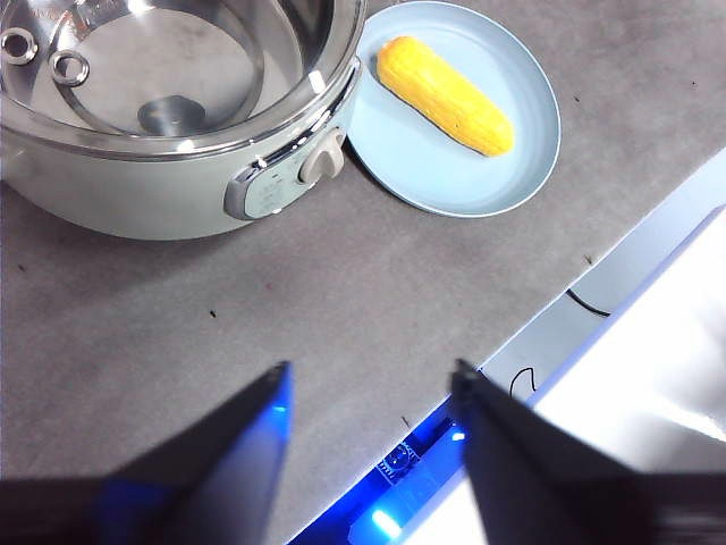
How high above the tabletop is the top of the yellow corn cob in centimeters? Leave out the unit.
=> 3.6
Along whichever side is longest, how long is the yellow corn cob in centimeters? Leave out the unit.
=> 13.4
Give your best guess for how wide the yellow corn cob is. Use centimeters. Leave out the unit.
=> 4.3
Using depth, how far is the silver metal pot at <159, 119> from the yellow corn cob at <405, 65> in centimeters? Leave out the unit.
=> 19.4
